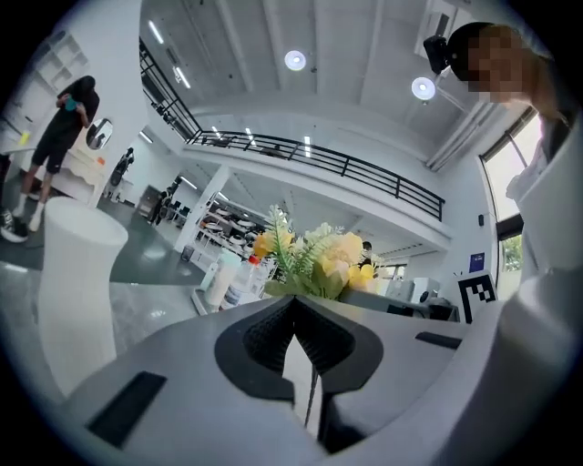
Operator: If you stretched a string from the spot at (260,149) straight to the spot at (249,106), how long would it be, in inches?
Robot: 100 in
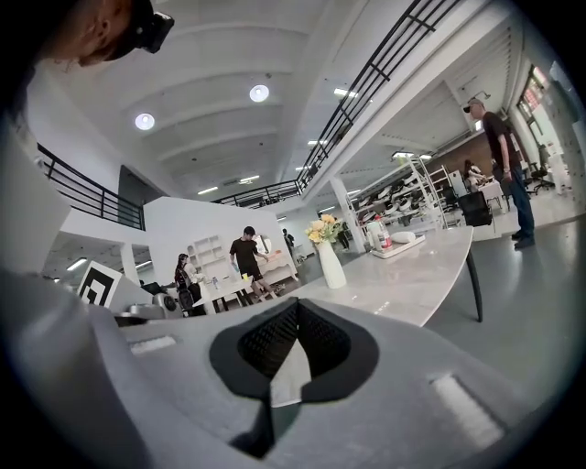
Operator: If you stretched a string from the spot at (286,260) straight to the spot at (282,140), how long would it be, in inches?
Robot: 226 in
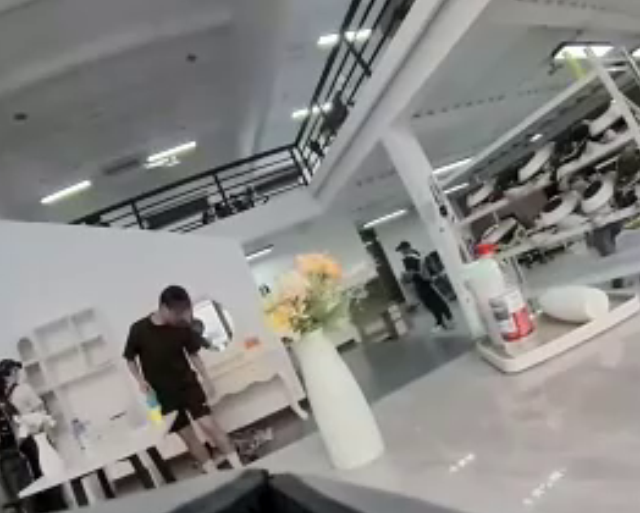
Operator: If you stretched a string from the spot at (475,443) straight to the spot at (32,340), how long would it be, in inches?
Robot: 163 in
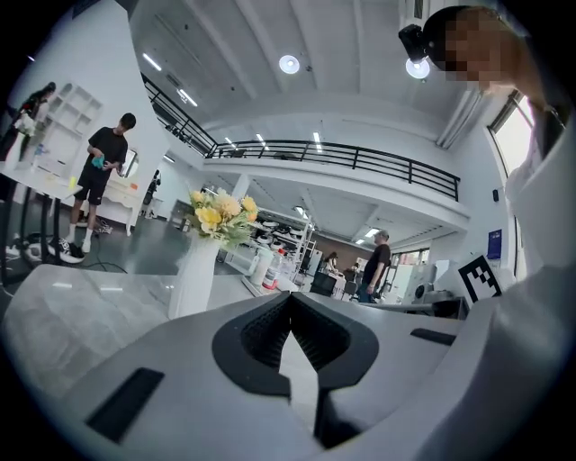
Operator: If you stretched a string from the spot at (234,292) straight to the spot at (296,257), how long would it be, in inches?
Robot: 86 in
